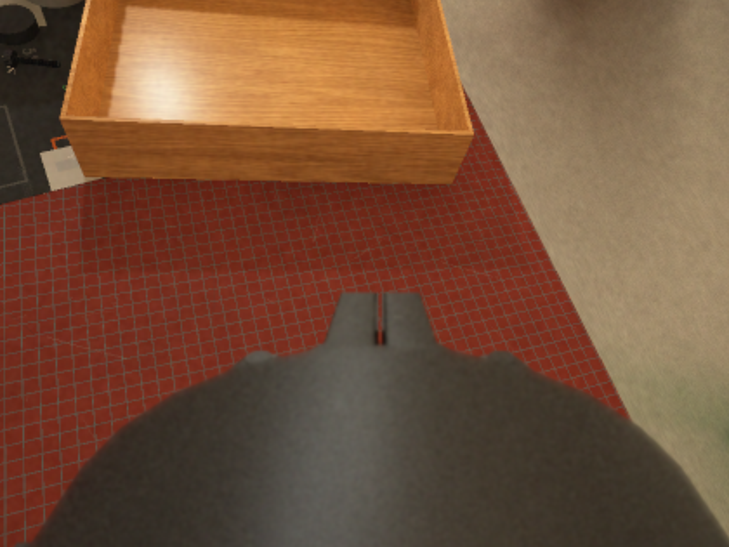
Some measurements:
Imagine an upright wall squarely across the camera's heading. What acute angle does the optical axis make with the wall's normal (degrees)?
60
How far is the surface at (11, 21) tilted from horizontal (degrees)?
0
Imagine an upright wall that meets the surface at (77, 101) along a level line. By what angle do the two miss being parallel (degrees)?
2
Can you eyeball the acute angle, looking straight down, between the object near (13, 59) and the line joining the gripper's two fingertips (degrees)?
0
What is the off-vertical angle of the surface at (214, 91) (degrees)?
90
